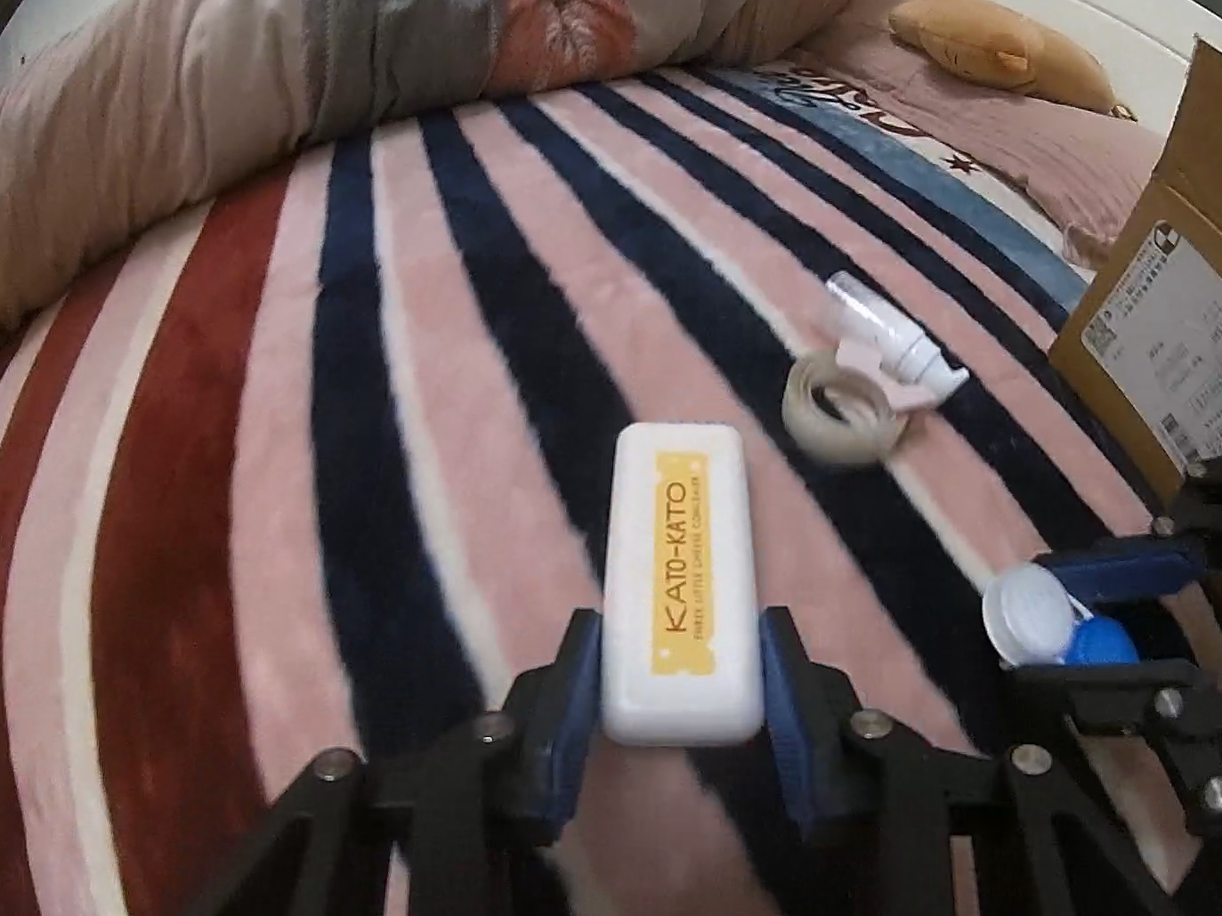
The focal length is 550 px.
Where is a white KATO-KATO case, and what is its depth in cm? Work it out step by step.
Location: (680, 584)
Edges: (604, 583), (754, 583)
Size in the image = 754 - 604 = 150 px
True size: about 3.4 cm
Depth = focal length * true size / size in the image = 550 * 3.4 / 150 = 12.5 cm
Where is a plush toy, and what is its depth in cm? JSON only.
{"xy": [1006, 65], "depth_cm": 31.2}
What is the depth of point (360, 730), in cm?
10.4
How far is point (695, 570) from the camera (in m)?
0.122
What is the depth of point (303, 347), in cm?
17.5
